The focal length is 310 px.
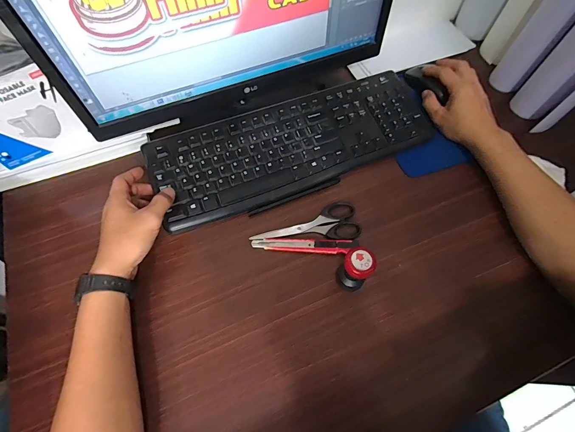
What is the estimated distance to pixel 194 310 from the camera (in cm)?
39.0

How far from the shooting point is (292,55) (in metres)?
0.434

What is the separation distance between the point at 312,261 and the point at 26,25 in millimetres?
386

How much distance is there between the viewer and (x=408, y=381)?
0.364 meters

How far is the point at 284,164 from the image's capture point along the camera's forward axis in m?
0.462

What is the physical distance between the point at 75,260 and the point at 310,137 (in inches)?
15.06

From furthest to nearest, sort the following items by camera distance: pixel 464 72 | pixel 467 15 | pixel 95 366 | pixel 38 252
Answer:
pixel 467 15, pixel 464 72, pixel 38 252, pixel 95 366

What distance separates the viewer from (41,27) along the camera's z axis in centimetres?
29.4

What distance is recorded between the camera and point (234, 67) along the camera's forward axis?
1.346 feet

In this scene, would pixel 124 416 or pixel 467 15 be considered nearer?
pixel 124 416

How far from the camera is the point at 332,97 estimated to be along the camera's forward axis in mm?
511

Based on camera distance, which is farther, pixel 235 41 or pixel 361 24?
pixel 361 24

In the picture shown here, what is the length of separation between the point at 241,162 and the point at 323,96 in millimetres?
179

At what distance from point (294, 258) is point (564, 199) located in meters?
0.359

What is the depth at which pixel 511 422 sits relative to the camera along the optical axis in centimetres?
101.0

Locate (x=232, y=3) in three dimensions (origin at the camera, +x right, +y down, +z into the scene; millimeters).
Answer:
(-62, -237, 344)

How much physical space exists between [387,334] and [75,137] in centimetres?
49.9

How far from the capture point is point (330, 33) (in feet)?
1.400

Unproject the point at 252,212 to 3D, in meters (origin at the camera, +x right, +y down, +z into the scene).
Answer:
(-0.051, -0.005, 0.448)

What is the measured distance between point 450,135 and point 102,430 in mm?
587

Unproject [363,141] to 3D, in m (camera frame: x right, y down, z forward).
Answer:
(0.119, -0.117, 0.485)

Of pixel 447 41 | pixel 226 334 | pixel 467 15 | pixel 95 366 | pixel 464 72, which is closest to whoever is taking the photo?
pixel 95 366

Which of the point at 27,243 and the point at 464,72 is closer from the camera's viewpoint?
the point at 27,243
